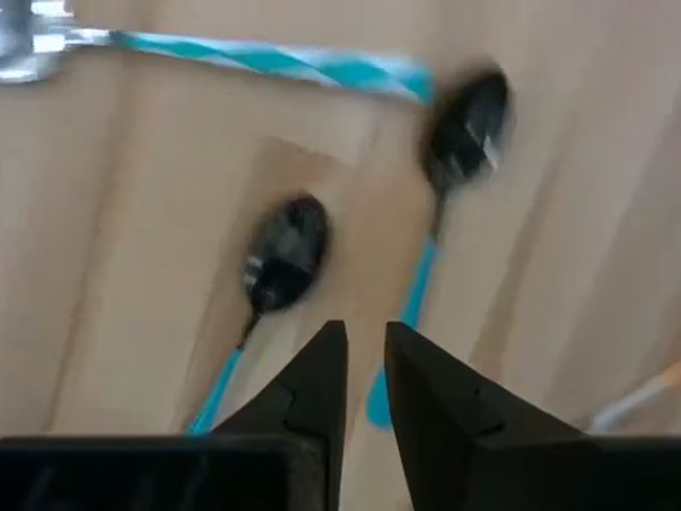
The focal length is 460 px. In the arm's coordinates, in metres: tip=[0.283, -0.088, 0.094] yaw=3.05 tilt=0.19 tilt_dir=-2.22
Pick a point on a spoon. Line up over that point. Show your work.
Spoon: pixel (287, 249)
Going straight down, the gripper lands at: (325, 262)
Gap right in the image: about -0.017 m
Gap up in the image: about 0.007 m
Image right, in the arm's axes = (cos(yaw), sin(yaw)) = (cos(3.05), sin(3.05)) = (-0.996, 0.091)
Image up, in the arm's axes = (-sin(yaw), cos(yaw)) = (-0.091, -0.996)
Move = gap right * image right + gap up * image up = -0.017 * (-0.996, 0.091) + 0.007 * (-0.091, -0.996) = (0.016, -0.009) m
New position = tip + move = (0.283, -0.088) + (0.016, -0.009) = (0.299, -0.097) m
Distance to move = sqrt(0.016^2 + (-0.009)^2) = 0.018 m
Lined up before the move (within 0.02 m)? 0.018 < 0.02, so yes
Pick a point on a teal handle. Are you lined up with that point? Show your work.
Teal handle: pixel (224, 378)
Going straight down, the gripper lands at: (325, 262)
Gap right in the image: about -0.048 m
Gap up in the image: about -0.057 m
Image right, in the arm's axes = (cos(yaw), sin(yaw)) = (cos(3.05), sin(3.05)) = (-0.996, 0.091)
Image up, in the arm's axes = (-sin(yaw), cos(yaw)) = (-0.091, -0.996)
Move = gap right * image right + gap up * image up = -0.048 * (-0.996, 0.091) + (-0.057) * (-0.091, -0.996) = (0.053, 0.052) m
New position = tip + move = (0.283, -0.088) + (0.053, 0.052) = (0.336, -0.036) m
Distance to move = sqrt(0.053^2 + 0.052^2) = 0.074 m
Lined up (within 0.02 m)? 0.074 >= 0.02, so no
